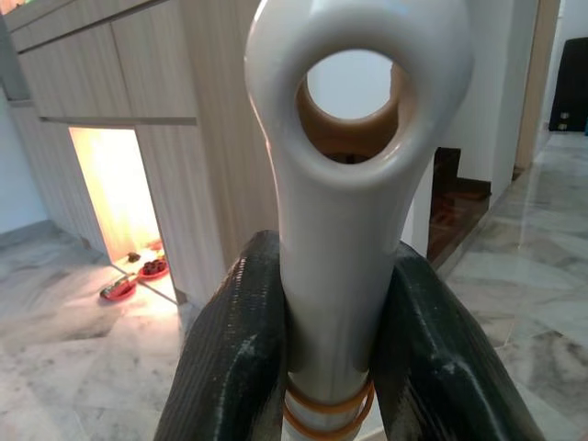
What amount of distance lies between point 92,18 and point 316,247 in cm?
138.5

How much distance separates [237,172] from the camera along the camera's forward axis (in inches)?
42.78

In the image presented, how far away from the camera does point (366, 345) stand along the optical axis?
7.6cm

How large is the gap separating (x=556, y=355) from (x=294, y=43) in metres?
1.329

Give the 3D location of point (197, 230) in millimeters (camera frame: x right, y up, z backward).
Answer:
(-308, -35, -1157)

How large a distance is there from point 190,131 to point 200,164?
0.091 meters

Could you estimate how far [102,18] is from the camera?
109.8 cm

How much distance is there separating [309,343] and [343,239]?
2.5 cm

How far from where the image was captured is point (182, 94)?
968 millimetres

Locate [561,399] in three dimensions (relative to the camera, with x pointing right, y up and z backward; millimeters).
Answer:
(665, -454, -940)

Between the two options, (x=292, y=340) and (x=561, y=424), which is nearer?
(x=292, y=340)

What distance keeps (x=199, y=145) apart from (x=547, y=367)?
1132 millimetres

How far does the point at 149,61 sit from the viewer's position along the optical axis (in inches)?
39.86

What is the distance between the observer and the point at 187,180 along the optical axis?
3.597ft

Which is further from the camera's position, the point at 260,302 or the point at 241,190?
the point at 241,190

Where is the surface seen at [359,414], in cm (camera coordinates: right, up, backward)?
(1.6, -5.1, -9.6)

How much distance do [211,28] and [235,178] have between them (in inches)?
15.44

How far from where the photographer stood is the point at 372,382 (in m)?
0.085

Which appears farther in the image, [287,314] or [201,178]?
[201,178]

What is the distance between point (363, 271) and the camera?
6.1cm

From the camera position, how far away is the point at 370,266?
0.061 m
